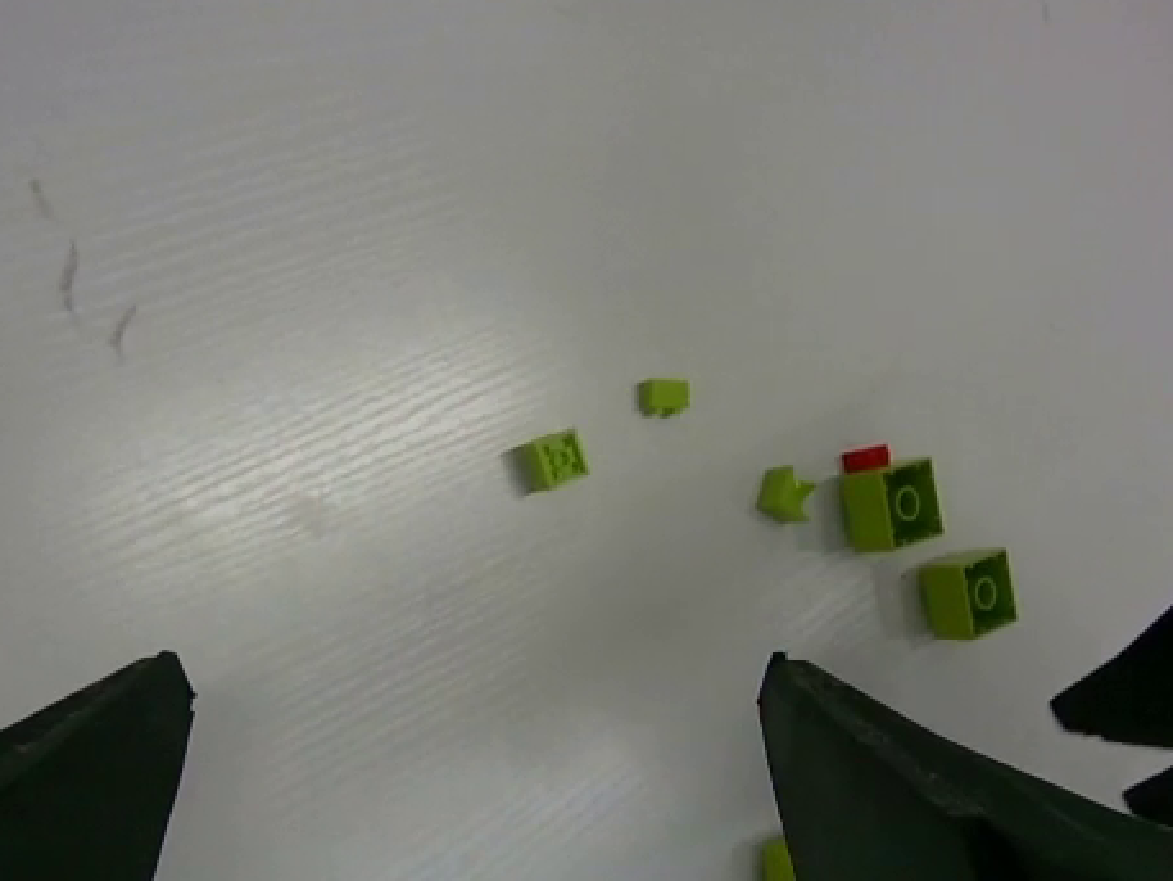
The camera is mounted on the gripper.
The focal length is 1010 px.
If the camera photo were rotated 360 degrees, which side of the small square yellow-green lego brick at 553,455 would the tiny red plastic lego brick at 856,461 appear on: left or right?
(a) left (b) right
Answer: (b)
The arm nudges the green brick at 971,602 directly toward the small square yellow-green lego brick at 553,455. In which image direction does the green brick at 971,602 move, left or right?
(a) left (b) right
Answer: (a)
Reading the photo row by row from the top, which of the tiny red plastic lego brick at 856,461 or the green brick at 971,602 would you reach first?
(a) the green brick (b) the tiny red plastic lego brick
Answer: (b)
